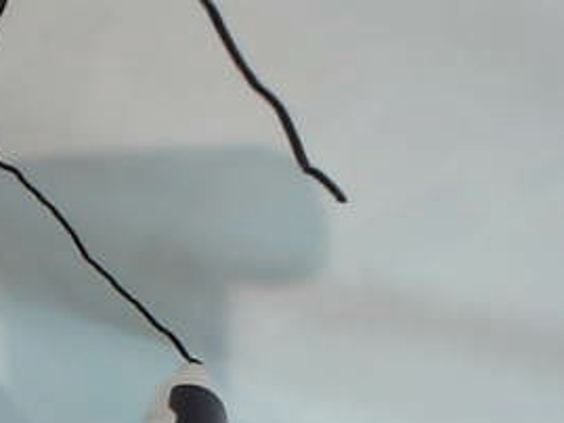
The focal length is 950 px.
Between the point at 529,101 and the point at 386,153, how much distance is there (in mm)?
27

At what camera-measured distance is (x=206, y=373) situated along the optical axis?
0.21 meters

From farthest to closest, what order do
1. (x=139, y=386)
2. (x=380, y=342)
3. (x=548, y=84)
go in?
(x=139, y=386), (x=380, y=342), (x=548, y=84)

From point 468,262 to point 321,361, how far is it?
0.04m

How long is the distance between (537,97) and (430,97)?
1.6 cm

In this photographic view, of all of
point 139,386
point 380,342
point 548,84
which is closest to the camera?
point 548,84

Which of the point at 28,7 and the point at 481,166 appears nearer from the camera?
the point at 481,166

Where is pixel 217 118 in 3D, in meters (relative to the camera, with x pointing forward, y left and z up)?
(0.172, 0.012, 0.017)

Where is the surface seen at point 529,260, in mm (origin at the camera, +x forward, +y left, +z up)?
(148, -38, -7)

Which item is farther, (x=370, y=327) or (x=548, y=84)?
(x=370, y=327)

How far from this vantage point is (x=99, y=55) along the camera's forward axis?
183 millimetres

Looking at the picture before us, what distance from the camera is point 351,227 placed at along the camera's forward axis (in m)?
0.17

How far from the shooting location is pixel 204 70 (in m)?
0.17

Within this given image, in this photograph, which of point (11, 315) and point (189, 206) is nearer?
point (189, 206)

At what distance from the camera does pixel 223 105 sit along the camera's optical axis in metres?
0.17

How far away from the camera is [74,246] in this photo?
21.7cm

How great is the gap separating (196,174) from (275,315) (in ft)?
0.10

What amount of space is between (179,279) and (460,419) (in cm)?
6.4

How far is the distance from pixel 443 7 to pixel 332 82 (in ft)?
0.08

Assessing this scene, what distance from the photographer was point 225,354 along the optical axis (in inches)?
7.99

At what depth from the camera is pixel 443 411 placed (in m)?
0.17

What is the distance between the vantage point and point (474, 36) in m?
0.14

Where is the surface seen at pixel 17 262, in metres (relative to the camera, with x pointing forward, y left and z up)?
(0.235, 0.066, -0.013)
